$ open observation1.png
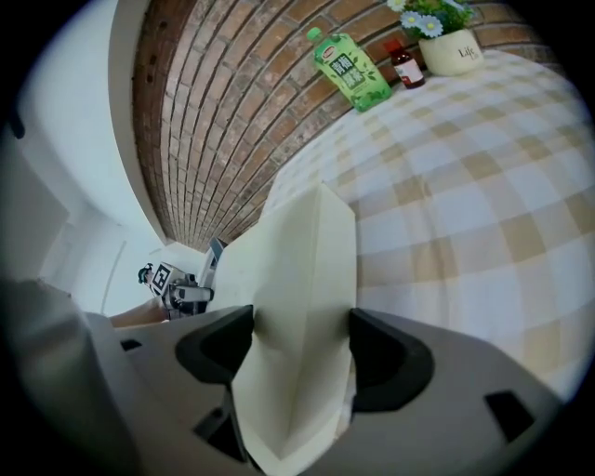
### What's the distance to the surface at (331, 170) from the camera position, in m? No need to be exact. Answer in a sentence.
In camera coordinates, the surface at (331, 170) has a depth of 0.23 m.

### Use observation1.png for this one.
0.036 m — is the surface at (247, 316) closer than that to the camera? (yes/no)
no

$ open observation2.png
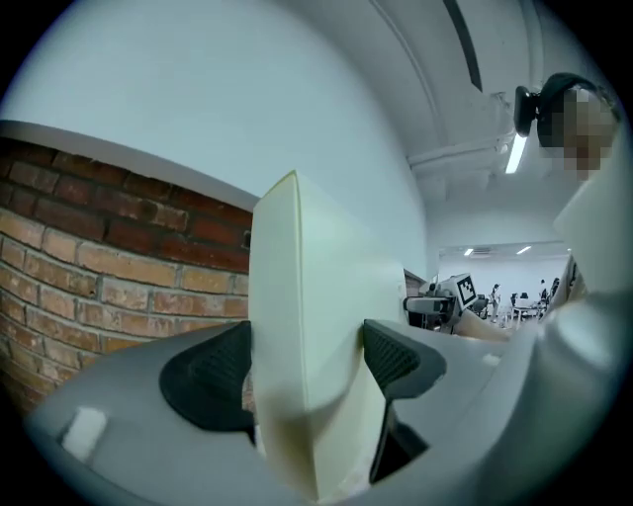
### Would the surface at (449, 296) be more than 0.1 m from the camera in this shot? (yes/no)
yes

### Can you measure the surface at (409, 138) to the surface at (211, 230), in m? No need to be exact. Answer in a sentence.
The segment joining the surface at (409, 138) and the surface at (211, 230) has a length of 2.38 m.

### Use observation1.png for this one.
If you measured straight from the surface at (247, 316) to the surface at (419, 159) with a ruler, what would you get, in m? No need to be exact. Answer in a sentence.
From the surface at (247, 316) to the surface at (419, 159) it is 0.21 m.

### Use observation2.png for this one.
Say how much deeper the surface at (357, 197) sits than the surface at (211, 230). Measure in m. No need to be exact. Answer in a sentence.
The camera's distance to the surface at (357, 197) is greater than its distance to the surface at (211, 230) by 0.19 m.

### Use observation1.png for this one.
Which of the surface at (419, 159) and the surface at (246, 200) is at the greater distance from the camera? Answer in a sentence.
Of the pair the surface at (419, 159) and the surface at (246, 200), the one farther out is the surface at (246, 200).

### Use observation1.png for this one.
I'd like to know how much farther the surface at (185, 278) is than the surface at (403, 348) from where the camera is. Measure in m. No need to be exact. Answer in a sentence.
Depth-wise, the surface at (185, 278) exceeds the surface at (403, 348) by 0.25 m.

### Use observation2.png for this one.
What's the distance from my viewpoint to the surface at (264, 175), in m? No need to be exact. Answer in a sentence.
The camera depth at the surface at (264, 175) is 0.25 m.

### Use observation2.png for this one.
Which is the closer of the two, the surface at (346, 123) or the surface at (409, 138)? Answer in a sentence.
Out of the surface at (346, 123) and the surface at (409, 138), closest to the camera is the surface at (346, 123).

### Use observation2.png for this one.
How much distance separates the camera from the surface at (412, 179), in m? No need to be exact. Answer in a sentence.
Looking through the camera, the surface at (412, 179) is about 1.71 m away.

